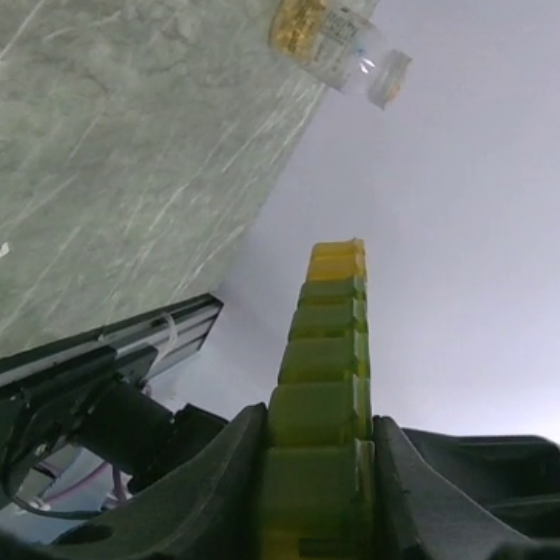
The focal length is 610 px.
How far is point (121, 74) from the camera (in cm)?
28.8
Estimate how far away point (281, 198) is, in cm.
73.2
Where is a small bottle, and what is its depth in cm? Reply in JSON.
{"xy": [327, 37], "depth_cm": 41.2}
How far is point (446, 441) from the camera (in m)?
0.202
